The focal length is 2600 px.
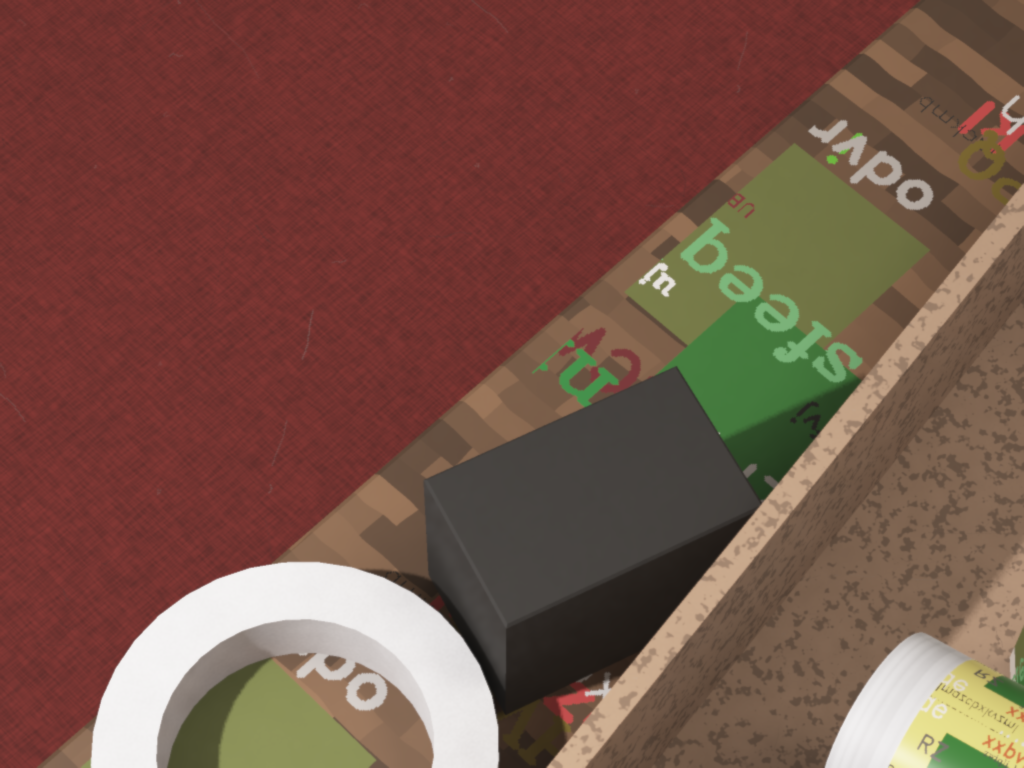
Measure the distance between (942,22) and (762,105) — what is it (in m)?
0.76

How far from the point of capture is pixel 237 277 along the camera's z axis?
5.098 feet

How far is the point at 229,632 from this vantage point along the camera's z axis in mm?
726

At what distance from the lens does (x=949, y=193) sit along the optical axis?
827 mm

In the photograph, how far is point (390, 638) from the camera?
0.72 meters

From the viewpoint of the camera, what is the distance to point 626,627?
2.388 feet

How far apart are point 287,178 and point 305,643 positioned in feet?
2.86

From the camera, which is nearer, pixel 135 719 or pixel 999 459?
pixel 135 719

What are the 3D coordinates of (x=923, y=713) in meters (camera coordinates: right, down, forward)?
(0.102, 0.081, 0.642)

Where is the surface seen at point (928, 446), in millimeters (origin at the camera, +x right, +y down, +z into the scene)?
(125, 19, 779)

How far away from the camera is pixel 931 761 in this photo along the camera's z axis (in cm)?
63.7

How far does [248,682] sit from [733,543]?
0.15 meters

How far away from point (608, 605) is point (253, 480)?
2.623 feet

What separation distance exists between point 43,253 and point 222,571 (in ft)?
0.79

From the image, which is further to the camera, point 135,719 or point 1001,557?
point 1001,557

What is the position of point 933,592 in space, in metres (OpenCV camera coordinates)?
(0.123, 0.061, 0.756)

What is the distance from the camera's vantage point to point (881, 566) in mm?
760

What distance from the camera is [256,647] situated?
0.74 metres

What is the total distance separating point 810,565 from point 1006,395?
8.6 centimetres

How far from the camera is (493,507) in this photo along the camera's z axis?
702 mm
